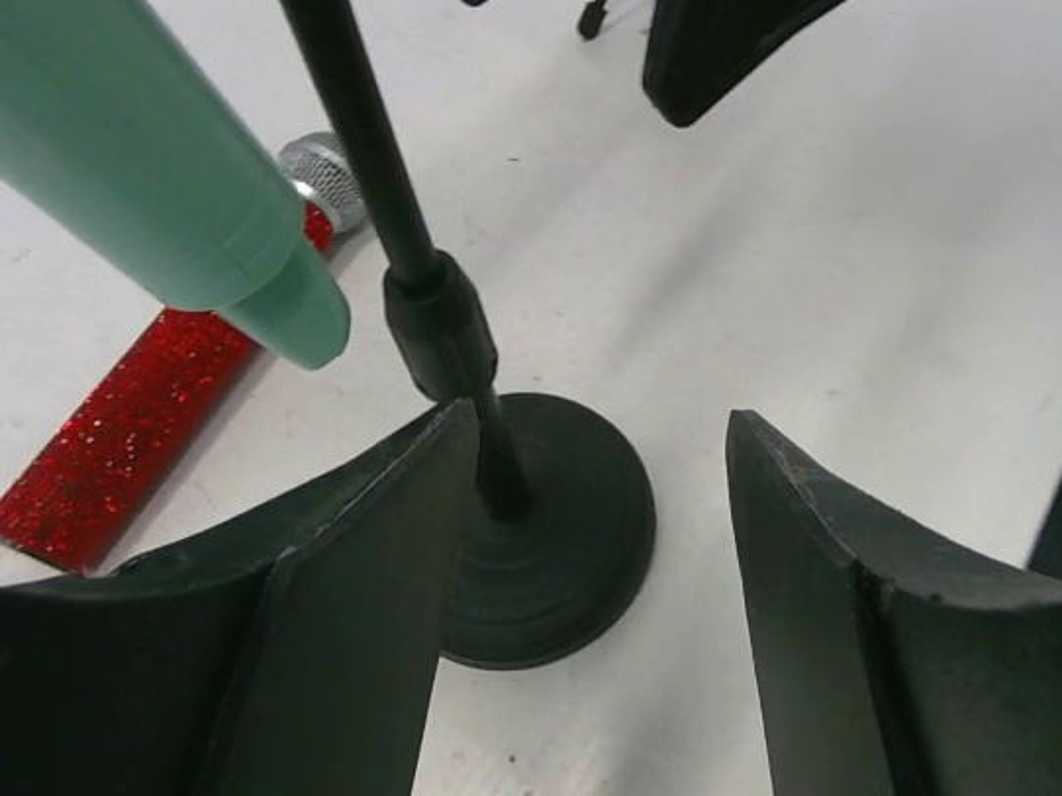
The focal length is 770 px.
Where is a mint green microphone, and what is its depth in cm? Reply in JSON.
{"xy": [120, 140], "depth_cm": 11.0}
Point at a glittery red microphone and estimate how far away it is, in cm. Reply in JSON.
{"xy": [75, 500], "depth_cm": 28.8}
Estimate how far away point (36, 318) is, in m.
0.38
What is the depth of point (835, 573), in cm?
7.5
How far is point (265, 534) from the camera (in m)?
0.08
